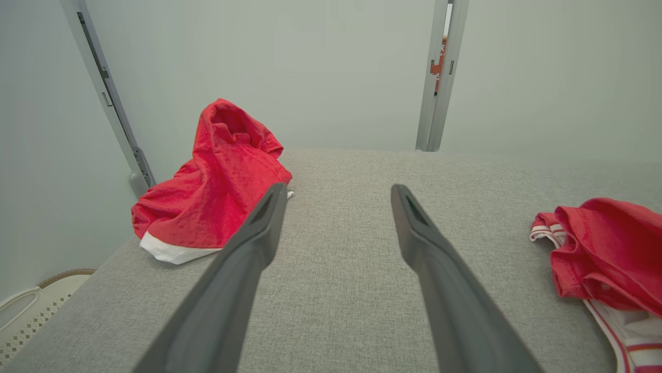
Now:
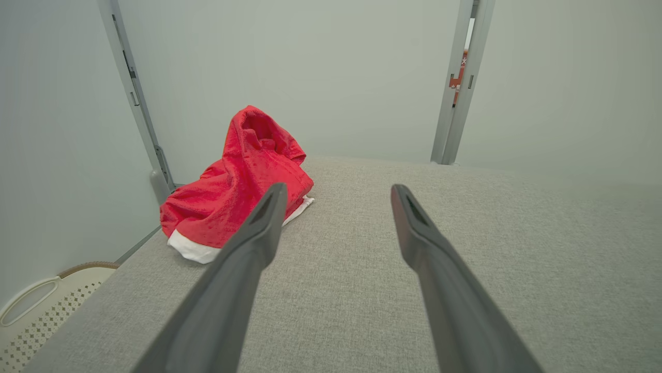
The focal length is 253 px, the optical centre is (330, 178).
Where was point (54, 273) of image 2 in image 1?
[34, 283]
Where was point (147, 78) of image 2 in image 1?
[121, 78]
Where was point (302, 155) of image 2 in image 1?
[279, 148]
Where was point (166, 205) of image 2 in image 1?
[137, 206]
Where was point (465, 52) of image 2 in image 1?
[444, 38]
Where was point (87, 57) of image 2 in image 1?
[53, 57]
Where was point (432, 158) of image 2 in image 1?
[417, 146]
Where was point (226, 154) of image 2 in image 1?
[197, 150]
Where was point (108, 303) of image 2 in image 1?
[80, 311]
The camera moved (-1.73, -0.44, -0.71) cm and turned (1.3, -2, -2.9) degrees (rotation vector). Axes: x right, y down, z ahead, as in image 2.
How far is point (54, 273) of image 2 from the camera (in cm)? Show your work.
In image 1: (34, 283)
Lens distortion: too large to triangulate
Depth by eye: about 50.0 cm
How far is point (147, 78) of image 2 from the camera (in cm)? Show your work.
In image 1: (121, 78)
Lens distortion: too large to triangulate
Depth by eye: about 81.3 cm
